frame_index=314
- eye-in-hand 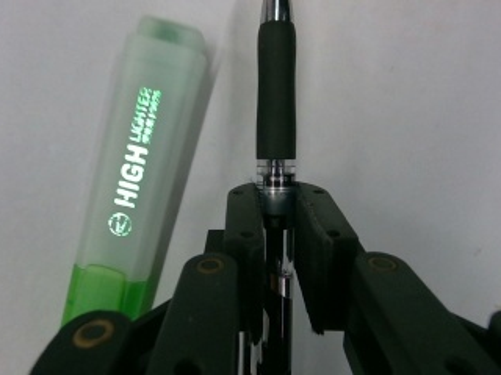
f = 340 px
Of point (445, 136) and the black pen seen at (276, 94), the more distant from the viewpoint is point (445, 136).
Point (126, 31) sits 11.3 cm from the camera.
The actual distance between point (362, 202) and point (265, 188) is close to 4.6 cm.
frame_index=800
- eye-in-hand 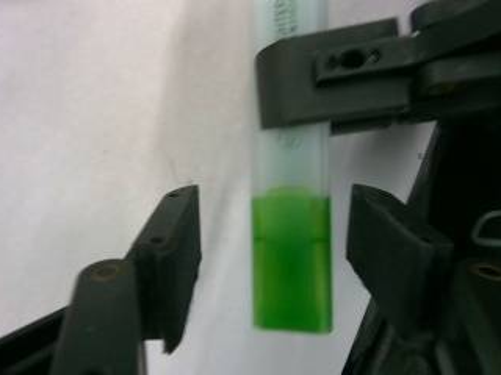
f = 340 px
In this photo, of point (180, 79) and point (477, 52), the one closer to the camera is point (477, 52).
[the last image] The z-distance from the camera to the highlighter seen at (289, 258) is 10.3 cm.
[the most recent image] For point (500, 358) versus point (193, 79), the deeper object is point (193, 79).
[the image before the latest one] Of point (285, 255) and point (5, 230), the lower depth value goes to point (285, 255).
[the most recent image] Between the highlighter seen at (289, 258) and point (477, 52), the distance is 7.2 cm.
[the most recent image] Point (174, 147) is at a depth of 15.2 cm.
